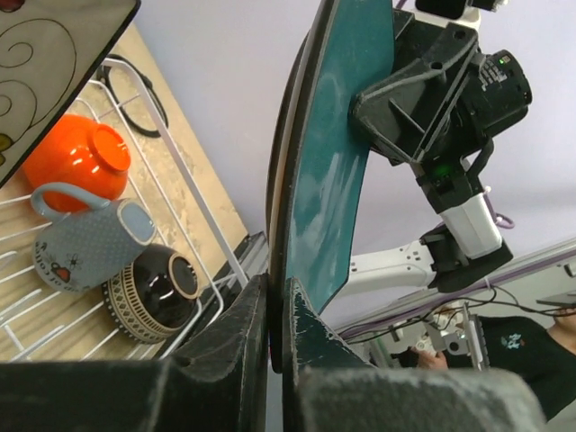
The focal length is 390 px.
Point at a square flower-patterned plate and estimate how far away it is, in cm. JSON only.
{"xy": [8, 54], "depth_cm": 21.9}
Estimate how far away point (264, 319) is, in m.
0.103
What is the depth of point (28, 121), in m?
0.268
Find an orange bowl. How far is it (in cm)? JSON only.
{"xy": [79, 157], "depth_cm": 36.4}
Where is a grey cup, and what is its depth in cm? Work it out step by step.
Location: (93, 240)
Edge pixels: (37, 237), (153, 237)
Apparent size = 153 − 37 = 116 px
Actual size ≈ 9.7 cm
Distance from the camera = focal length × actual size / apparent size = 390 × 9.7 / 116 = 32.6 cm
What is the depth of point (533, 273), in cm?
81.6
